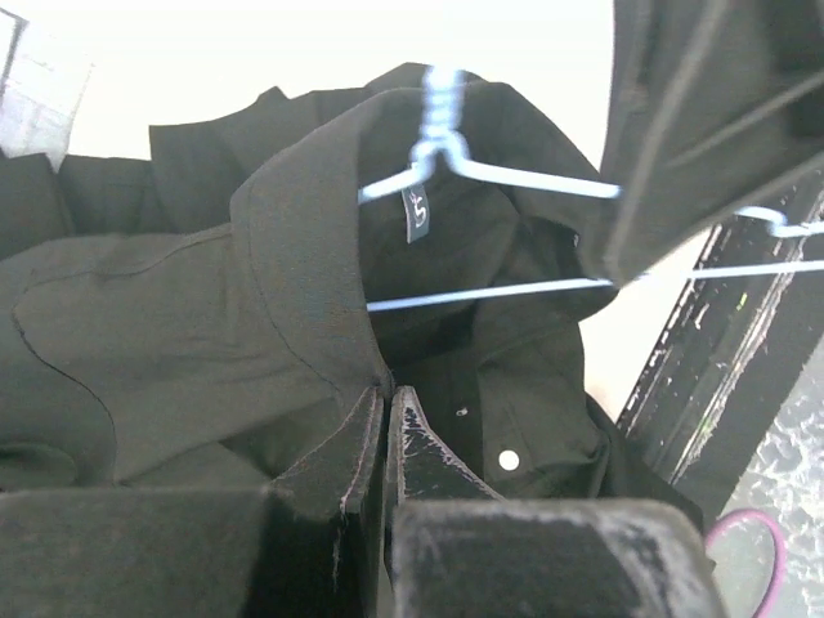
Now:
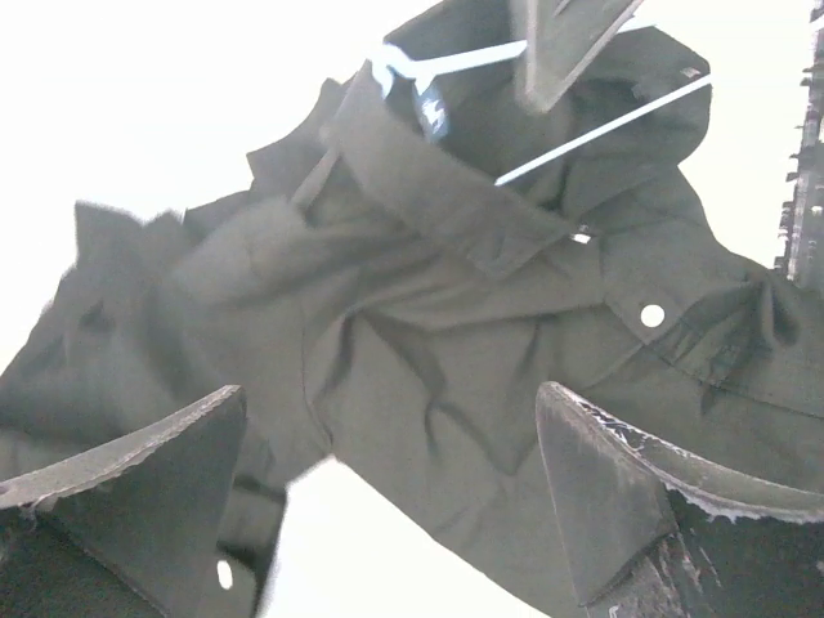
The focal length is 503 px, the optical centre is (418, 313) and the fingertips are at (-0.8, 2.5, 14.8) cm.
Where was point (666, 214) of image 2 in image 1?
[553, 368]
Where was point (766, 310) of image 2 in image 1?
[597, 477]
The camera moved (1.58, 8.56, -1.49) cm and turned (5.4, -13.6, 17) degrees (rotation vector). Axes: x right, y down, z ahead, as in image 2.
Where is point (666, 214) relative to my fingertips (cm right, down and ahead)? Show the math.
Match in image 1: (553, 368)
Lens distortion: small
Without the rotation = (553, 368) rotated by (-5.4, 13.6, -17) degrees = (713, 358)
Parallax in y = 358 - 214 = 144 px
Pixels from centre = 358 - 313 = 45 px
Depth = (focal length * move down - pixels from centre * move ahead) / parallax = (503 * 8.56 - 45 * (-1.49)) / 144 = (4305.68 - (-67.05)) / 144 = 4372.73 / 144 = 30.4 cm
Right of the camera = (x - centre x) * depth / focal length = (666 - 418) * 30.4 / 503 = 15.0 cm
Down from the camera = (y - centre y) * depth / focal length = (214 - 313) * 30.4 / 503 = -6.0 cm
From the fingertips = (right, down, depth) - fingertips = (15.0, -6.0, 30.4) - (-0.8, 2.5, 14.8) = (15.8, -8.5, 15.6) cm
Between the fingers? no
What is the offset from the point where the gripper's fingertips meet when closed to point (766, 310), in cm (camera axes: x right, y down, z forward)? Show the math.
Match in image 1: (597, 477)
Lens distortion: small
Without the rotation = (597, 477) rotated by (-5.4, 13.6, -17) degrees = (813, 467)
Parallax in y = 467 - 310 = 157 px
Pixels from centre = 467 - 313 = 154 px
Depth = (focal length * move down - pixels from centre * move ahead) / parallax = (503 * 8.56 - 154 * (-1.49)) / 157 = (4305.68 - (-229.46)) / 157 = 4535.14 / 157 = 28.9 cm
Right of the camera ≈ 20.3 cm
Down from the camera ≈ -0.1 cm
From the fingertips = (right, down, depth) - fingertips = (20.3, -0.1, 28.9) - (-0.8, 2.5, 14.8) = (21.1, -2.6, 14.1) cm
Between the fingers? no
